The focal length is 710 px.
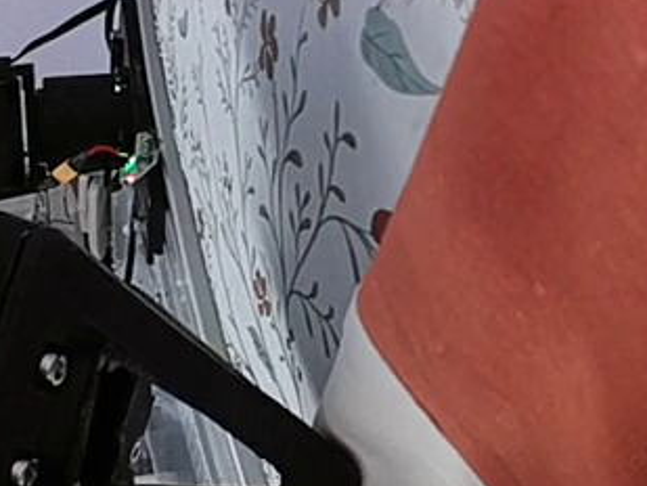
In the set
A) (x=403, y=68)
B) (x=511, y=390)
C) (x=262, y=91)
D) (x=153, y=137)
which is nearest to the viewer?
(x=511, y=390)

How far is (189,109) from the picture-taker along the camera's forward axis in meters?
0.315

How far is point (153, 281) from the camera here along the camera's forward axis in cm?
46.7

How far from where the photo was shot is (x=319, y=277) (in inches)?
6.83

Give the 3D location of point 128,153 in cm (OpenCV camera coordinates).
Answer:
(-12.6, -5.5, 44.8)

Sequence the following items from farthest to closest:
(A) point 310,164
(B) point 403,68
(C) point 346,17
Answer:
(A) point 310,164
(C) point 346,17
(B) point 403,68

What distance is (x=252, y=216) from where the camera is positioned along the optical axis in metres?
0.226

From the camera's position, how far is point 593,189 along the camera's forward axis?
7.1 centimetres

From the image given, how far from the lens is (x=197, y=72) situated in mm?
289

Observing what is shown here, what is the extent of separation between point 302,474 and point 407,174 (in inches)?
2.42

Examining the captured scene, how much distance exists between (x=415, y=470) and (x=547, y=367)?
0.047 meters

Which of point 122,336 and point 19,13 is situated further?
point 19,13

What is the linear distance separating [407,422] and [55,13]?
63.7 centimetres

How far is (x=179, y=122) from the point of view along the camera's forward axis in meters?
0.338

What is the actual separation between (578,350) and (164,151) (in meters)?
0.333

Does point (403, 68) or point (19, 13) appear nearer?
point (403, 68)

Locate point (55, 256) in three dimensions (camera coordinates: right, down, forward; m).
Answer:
(-0.051, 0.003, 0.131)

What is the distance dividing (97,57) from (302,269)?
1.883 feet

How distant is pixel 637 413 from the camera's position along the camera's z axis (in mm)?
68

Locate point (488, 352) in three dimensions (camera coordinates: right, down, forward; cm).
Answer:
(2.2, 1.5, 9.3)

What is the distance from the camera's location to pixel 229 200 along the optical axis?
0.252 meters

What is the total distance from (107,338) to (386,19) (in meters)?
0.079
